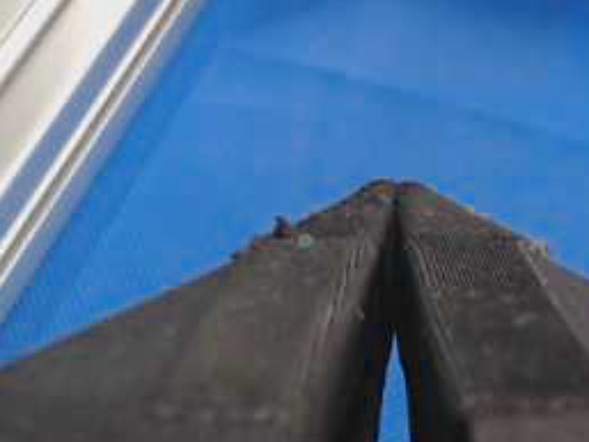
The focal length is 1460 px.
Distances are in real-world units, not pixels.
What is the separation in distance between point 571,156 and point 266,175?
6.2 centimetres

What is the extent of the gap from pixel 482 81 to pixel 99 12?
3.23 inches

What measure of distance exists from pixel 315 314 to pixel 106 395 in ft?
0.071

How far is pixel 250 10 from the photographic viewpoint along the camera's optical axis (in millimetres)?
321

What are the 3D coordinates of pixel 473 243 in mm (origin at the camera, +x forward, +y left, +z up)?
(123, -15, -2)

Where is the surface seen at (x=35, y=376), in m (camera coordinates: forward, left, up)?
(0.085, 0.015, -0.009)

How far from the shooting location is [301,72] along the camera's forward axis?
309 mm

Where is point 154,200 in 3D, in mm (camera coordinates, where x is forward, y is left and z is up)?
(286, 27, 4)

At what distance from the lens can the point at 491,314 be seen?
0.099 m

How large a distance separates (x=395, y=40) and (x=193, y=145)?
0.053m

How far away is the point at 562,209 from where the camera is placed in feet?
0.940

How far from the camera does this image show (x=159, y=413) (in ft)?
0.258

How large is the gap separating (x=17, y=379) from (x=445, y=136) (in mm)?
220

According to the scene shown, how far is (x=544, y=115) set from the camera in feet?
0.992

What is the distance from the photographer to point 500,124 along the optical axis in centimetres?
30.1

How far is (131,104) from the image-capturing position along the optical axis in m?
0.296

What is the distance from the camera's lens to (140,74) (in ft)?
0.975

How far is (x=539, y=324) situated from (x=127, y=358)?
0.089ft
